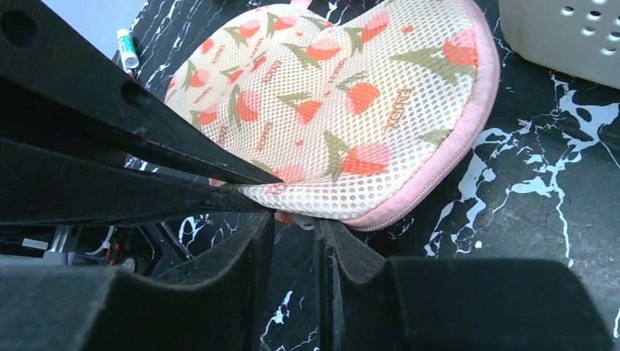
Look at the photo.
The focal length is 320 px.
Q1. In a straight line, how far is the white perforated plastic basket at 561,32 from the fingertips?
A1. Distance from the claw tips to the white perforated plastic basket at 561,32 is estimated at 16.0 centimetres.

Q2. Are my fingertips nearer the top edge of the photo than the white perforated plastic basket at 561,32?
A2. No.

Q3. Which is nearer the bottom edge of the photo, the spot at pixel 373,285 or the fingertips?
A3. The spot at pixel 373,285 is closer to the bottom edge than the fingertips.

